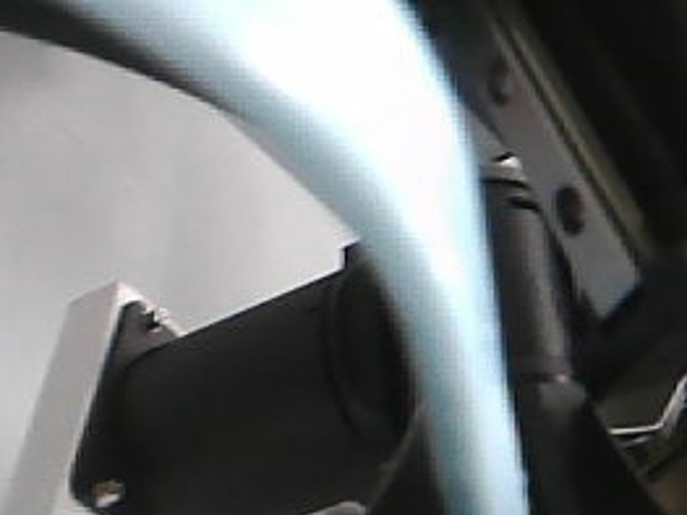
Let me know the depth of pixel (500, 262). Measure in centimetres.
Approximately 30.7 cm.

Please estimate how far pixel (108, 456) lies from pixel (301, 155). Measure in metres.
Approximately 0.376 m.

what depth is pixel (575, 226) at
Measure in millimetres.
Approximately 138 mm.

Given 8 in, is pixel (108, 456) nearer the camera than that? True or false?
False.

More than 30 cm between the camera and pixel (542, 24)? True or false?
False.

